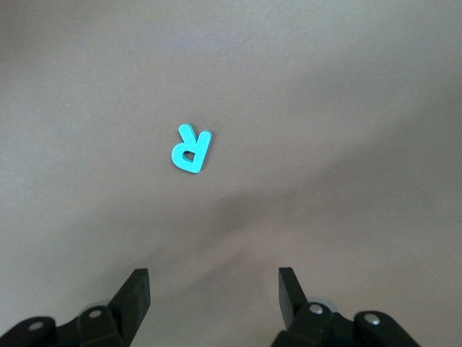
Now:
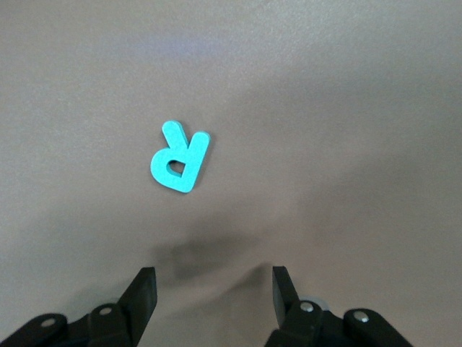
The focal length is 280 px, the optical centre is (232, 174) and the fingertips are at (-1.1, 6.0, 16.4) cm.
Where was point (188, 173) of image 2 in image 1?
[197, 160]
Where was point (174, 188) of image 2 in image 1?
[187, 170]
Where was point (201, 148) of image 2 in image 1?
[205, 142]
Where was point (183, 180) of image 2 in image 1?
[194, 164]
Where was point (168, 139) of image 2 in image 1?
[183, 136]
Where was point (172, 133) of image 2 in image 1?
[186, 132]
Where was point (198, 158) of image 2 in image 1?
[204, 149]
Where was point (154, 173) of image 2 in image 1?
[174, 160]
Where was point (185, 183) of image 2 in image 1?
[195, 167]
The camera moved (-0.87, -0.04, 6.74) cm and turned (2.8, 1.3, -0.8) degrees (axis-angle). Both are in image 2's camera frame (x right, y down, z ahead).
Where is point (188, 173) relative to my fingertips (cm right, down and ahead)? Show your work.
Match in image 1: (197, 160)
Lens distortion: small
Corrected for the turn = (197, 160) rotated by (-2.8, -1.3, 0.8) degrees = (191, 173)
Shift in x = 191 − 188 = 3 px, too small to triangulate
Depth ≈ 15.0 cm
Right of the camera = (x − centre x) × depth ÷ focal length = (188 − 232) × 15.0 ÷ 280 = -2.4 cm
Down from the camera = (y − centre y) × depth ÷ focal length = (173 − 174) × 15.0 ÷ 280 = -0.1 cm
From the fingertips = (right, down, depth) − fingertips = (-2.4, -0.1, 15.0) − (-1.1, 6.0, 16.4) = (-1.3, -6.1, -1.4) cm
Between the fingers? no
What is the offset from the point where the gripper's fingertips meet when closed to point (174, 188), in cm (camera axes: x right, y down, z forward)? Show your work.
Match in image 1: (187, 170)
Lens distortion: small
Corrected for the turn = (187, 170) rotated by (-2.8, -1.3, 0.8) degrees = (180, 183)
Shift in x = 180 − 174 = 6 px, too small to triangulate
Depth ≈ 15.1 cm
Right of the camera = (x − centre x) × depth ÷ focal length = (174 − 232) × 15.1 ÷ 280 = -3.1 cm
Down from the camera = (y − centre y) × depth ÷ focal length = (188 − 174) × 15.1 ÷ 280 = 0.8 cm
From the fingertips = (right, down, depth) − fingertips = (-3.1, 0.8, 15.1) − (-1.1, 6.0, 16.4) = (-2.0, -5.2, -1.3) cm
Between the fingers? no
